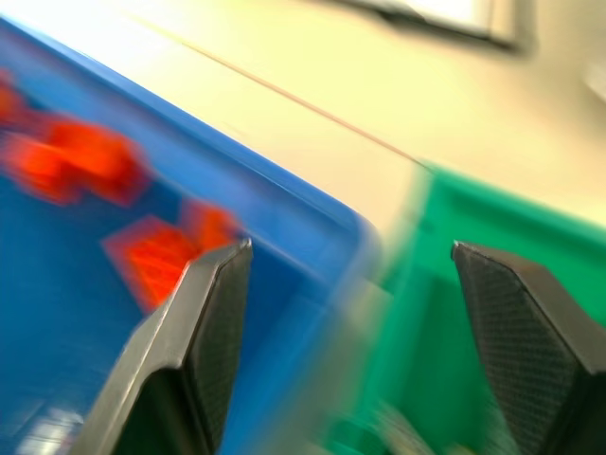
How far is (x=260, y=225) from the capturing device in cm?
21.3

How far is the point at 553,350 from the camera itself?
0.198 ft

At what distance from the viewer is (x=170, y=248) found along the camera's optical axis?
0.201m

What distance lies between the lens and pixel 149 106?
251mm

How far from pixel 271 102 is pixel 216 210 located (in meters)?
0.127

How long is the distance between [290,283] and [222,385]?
0.407 feet

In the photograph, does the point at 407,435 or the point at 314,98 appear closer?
the point at 407,435

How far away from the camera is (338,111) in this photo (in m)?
0.304

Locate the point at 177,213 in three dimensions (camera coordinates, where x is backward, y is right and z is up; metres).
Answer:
(-0.220, -0.071, 0.008)

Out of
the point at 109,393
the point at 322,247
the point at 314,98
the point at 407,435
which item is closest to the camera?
the point at 109,393

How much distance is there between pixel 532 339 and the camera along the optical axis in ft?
0.214

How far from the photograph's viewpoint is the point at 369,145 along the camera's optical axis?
0.286m

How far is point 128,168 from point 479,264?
205 mm

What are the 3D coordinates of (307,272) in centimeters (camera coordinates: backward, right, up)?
(-19.7, 0.5, -2.4)

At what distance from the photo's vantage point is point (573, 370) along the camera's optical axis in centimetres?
5.6

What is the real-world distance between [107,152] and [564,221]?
242 millimetres

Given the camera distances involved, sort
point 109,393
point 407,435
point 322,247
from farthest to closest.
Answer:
point 322,247, point 407,435, point 109,393

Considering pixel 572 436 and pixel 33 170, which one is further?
pixel 33 170

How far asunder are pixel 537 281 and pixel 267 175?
0.168m

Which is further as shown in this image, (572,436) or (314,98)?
(314,98)

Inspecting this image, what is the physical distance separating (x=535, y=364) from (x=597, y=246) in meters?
0.134

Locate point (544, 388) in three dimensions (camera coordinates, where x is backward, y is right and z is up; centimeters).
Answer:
(-6.2, 4.2, -2.7)

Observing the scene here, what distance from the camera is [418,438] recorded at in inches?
5.82
